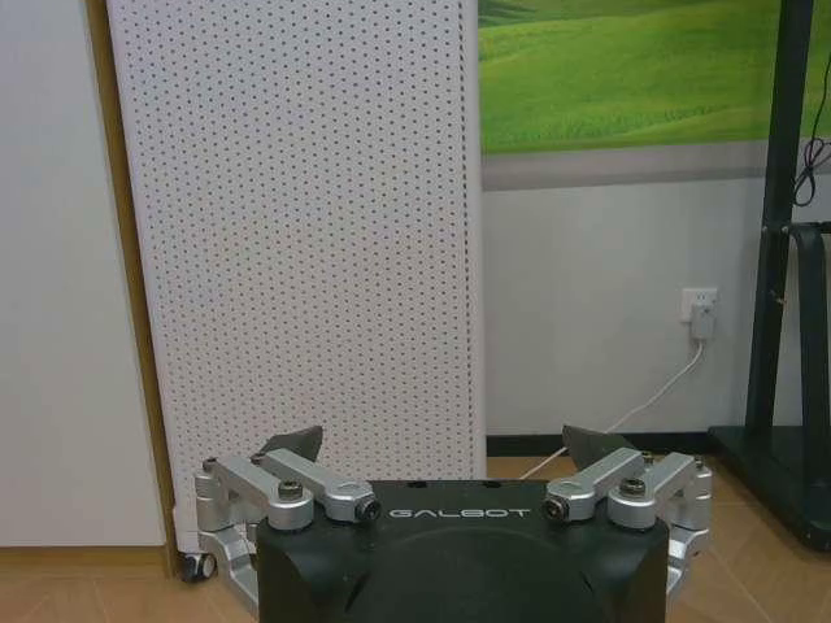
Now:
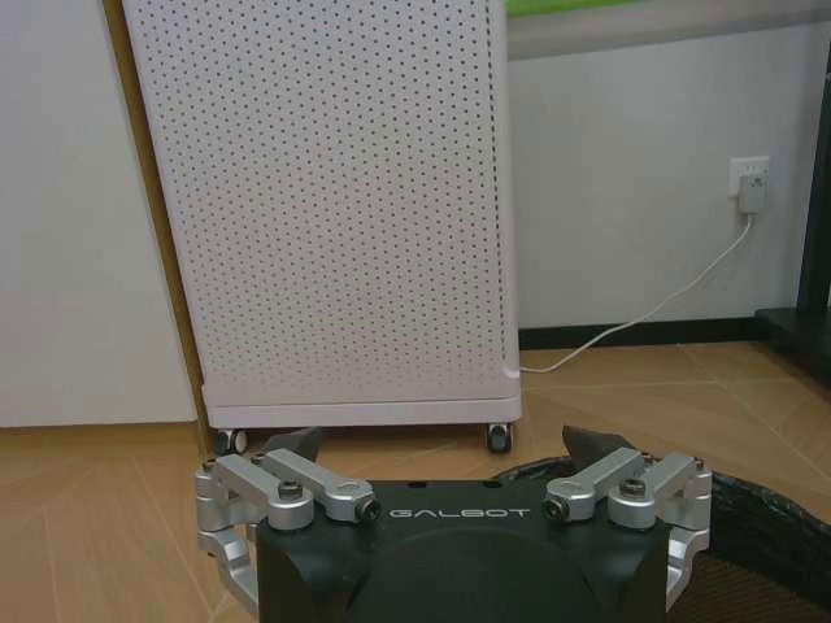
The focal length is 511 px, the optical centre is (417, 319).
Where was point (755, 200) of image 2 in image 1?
[705, 328]
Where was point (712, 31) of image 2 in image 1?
[664, 179]
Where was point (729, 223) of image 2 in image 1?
[682, 346]
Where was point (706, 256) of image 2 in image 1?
[663, 375]
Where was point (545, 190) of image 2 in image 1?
[515, 308]
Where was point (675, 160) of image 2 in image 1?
[634, 287]
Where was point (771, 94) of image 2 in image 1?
[717, 235]
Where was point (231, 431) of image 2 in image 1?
[200, 556]
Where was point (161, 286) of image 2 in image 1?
[141, 413]
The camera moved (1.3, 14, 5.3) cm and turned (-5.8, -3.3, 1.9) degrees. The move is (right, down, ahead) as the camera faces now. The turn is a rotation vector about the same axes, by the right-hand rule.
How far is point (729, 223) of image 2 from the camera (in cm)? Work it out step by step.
Same point in image 1: (682, 346)
Lens distortion: small
Corrected for the turn = (682, 346) rotated by (5.8, 3.3, -1.9) degrees = (721, 285)
Parallax in y = 285 - 223 = 62 px
Pixels from centre = 285 - 319 = -34 px
Depth = (focal length · move down - pixels from centre · move ahead) / parallax = (511 · 14 - (-34) · 5.3) / 62 = (7154 - (-180.2)) / 62 = 7334.2 / 62 = 118.3 cm
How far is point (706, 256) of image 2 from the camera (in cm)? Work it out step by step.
Same point in image 1: (663, 375)
Lens distortion: small
Corrected for the turn = (663, 375) rotated by (5.8, 3.3, -1.9) degrees = (700, 315)
Parallax in y = 315 - 256 = 59 px
Pixels from centre = 315 - 319 = -4 px
Depth = (focal length · move down - pixels from centre · move ahead) / parallax = (511 · 14 - (-4) · 5.3) / 59 = (7154 - (-21.2)) / 59 = 7175.2 / 59 = 121.6 cm
